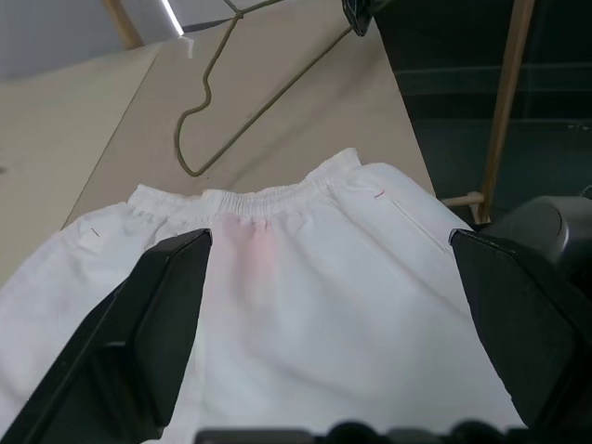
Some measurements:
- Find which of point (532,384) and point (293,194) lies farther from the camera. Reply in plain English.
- Seen from the camera, of point (532,384) and point (293,194) the further one is point (293,194).
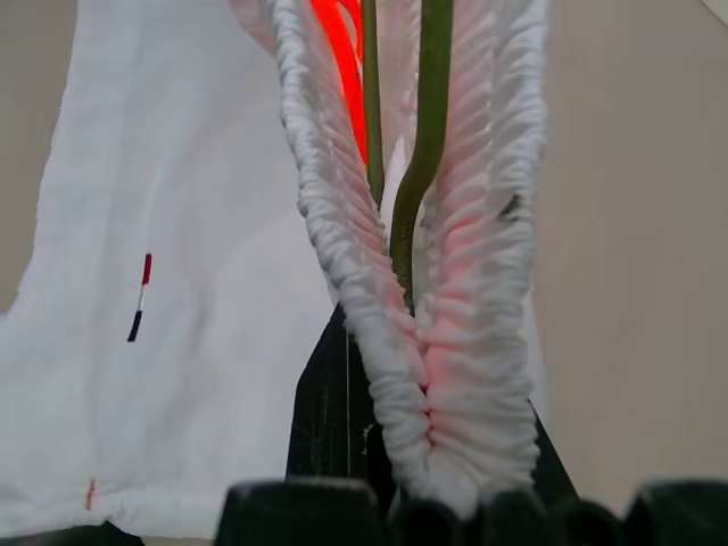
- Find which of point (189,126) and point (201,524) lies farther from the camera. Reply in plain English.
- Seen from the camera, of point (189,126) and point (201,524) the further one is point (189,126).
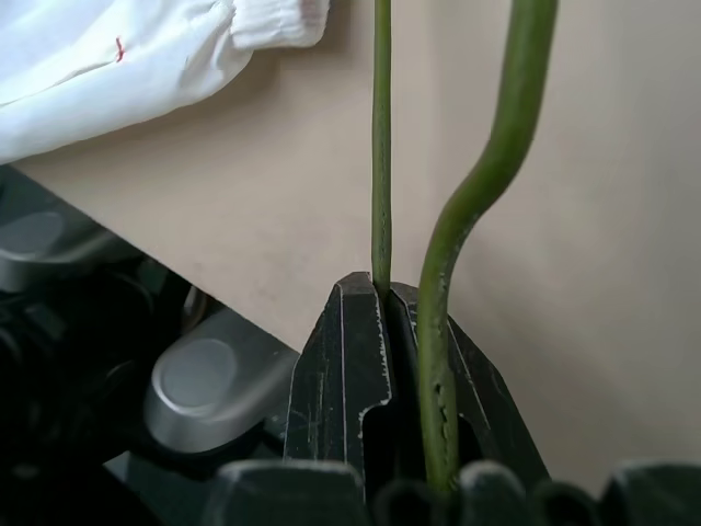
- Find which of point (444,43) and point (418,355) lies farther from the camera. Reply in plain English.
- Seen from the camera, of point (444,43) and point (418,355) the further one is point (444,43).
